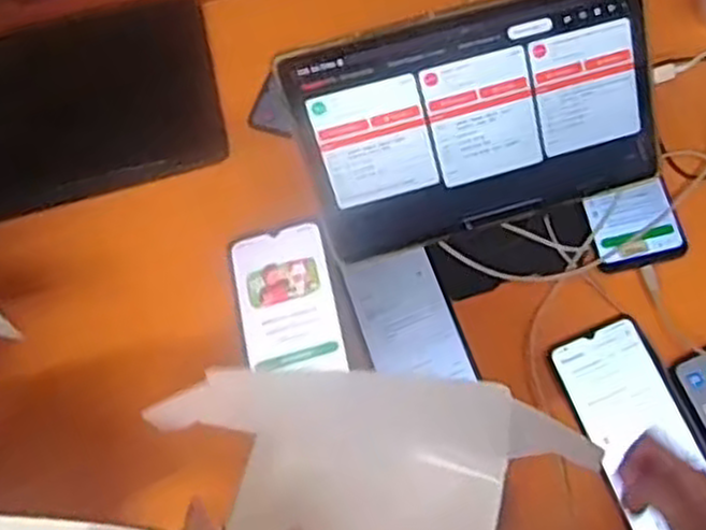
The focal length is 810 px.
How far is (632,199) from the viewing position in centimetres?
64.8

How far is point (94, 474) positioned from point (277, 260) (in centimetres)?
21.0

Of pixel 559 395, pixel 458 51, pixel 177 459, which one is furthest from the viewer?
pixel 177 459

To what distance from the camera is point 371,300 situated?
2.153ft

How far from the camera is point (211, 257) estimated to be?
2.377ft

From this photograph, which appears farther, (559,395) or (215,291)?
(215,291)

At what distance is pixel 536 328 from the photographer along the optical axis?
63.7 cm

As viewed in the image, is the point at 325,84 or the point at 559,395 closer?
the point at 325,84

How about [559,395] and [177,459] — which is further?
[177,459]

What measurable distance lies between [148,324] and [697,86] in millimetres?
530

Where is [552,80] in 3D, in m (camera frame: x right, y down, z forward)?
(0.142, -0.131, 0.550)

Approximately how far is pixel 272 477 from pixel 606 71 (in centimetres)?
36.5

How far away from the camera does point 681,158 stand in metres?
0.667

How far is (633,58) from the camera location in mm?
544

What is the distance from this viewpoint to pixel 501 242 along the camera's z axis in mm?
654

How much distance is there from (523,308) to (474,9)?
0.803ft

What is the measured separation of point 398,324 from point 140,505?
0.235 metres

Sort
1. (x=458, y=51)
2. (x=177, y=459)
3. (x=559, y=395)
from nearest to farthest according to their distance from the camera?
(x=458, y=51), (x=559, y=395), (x=177, y=459)

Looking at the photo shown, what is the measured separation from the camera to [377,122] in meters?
0.561

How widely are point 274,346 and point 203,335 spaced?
8.3cm

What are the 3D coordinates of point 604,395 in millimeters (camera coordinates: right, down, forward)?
(191, 97, 601)

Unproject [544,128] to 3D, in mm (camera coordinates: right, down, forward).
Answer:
(139, -99, 568)

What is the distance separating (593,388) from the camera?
60.5 cm
